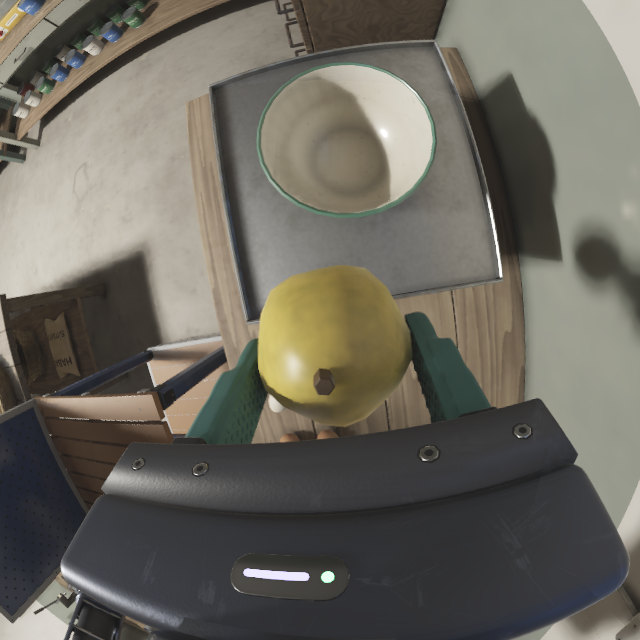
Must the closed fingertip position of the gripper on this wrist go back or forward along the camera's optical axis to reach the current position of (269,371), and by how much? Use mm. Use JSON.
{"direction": "back", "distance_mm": 41}

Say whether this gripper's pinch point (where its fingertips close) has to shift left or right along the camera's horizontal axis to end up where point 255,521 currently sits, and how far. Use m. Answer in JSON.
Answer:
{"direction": "left", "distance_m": 0.020}

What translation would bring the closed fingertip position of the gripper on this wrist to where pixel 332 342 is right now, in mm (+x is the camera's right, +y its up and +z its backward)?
(-5, 4, 55)

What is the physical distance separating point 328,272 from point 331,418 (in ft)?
0.185

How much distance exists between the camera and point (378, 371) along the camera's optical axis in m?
0.102

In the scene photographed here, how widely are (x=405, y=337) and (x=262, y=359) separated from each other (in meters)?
0.057

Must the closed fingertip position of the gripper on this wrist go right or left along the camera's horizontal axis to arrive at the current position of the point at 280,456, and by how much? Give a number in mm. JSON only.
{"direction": "left", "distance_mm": 17}

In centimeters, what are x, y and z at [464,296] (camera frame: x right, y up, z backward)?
(26.2, 4.3, -51.1)

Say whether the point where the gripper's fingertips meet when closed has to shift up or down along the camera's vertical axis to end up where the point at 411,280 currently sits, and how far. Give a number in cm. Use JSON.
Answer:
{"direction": "up", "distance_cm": 5.2}

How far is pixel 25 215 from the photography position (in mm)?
1518

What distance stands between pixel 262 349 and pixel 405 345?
0.056 m

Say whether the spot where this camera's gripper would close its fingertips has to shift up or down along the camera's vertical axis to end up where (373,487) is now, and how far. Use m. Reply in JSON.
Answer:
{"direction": "down", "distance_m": 0.019}

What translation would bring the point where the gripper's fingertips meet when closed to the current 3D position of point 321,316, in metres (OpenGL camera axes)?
(-0.008, 0.013, 0.050)

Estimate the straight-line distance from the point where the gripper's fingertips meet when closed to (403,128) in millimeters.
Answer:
229

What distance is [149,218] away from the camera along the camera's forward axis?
138.8 centimetres

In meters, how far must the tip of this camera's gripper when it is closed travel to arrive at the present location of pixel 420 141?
0.202

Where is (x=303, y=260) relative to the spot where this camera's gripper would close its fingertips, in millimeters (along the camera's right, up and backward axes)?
(-26, 73, -159)

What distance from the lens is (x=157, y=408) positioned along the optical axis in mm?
596

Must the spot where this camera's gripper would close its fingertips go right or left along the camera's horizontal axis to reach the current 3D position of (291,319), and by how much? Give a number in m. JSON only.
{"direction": "left", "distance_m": 0.018}

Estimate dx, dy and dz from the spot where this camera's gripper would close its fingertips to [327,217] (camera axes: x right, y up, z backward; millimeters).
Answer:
(-1, 117, -148)
